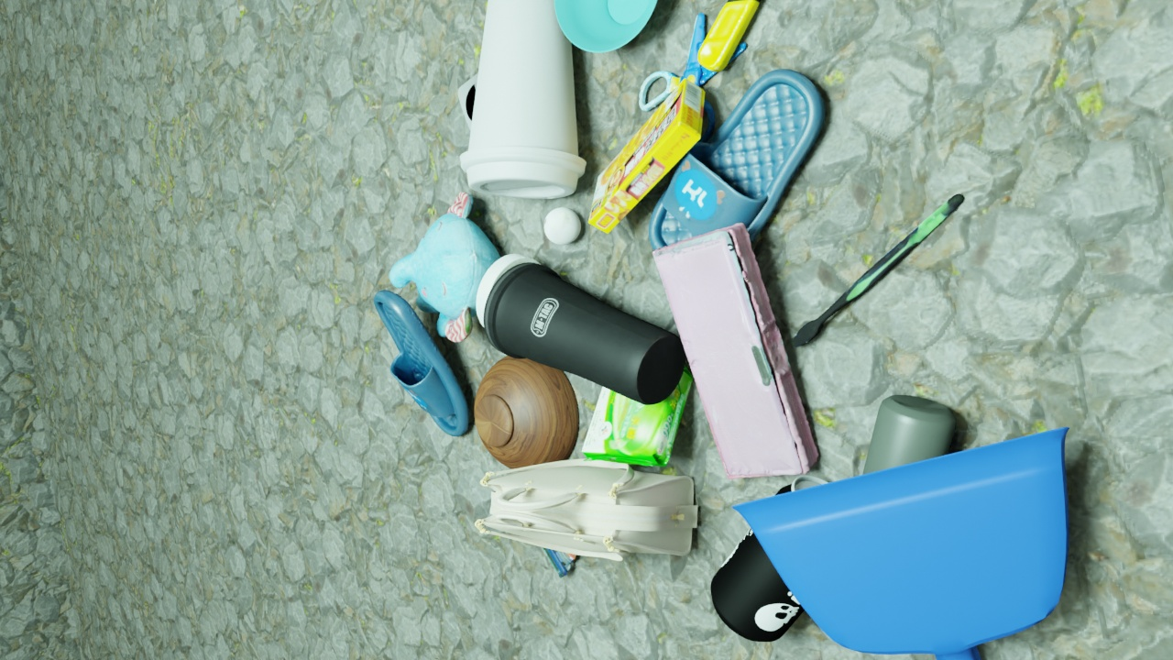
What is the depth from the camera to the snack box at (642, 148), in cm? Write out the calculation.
Opposite edges: (704, 91), (593, 226)
Real size across the line of sight ≈ 16.8 cm
Size in pixels = √((704 − 593)² + (226 − 91)²) = 175 px
Focal length ≈ 840 px
Depth = focal length × real size / size in pixels = 840 × 16.8 / 175 = 80.6 cm
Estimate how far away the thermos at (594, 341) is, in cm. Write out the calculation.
Opposite edges: (489, 291), (677, 385)
Real size across the line of sight ≈ 21.5 cm
Size in pixels = √((677 − 489)² + (385 − 291)²) = 210 px
Depth = focal length × real size / size in pixels = 840 × 21.5 / 210 = 86.0 cm
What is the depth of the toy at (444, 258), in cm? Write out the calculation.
Opposite edges: (471, 198), (391, 284)
Real size across the line of sight ≈ 14.3 cm
Size in pixels = √((471 − 391)² + (284 − 198)²) = 117 px
Depth = focal length × real size / size in pixels = 840 × 14.3 / 117 = 102.7 cm
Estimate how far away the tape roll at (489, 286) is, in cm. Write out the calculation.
Opposite edges: (533, 258), (479, 322)
Real size across the line of sight ≈ 9.4 cm
Size in pixels = √((533 − 479)² + (322 − 258)²) = 84 px
Depth = focal length × real size / size in pixels = 840 × 9.4 / 84 = 94.0 cm
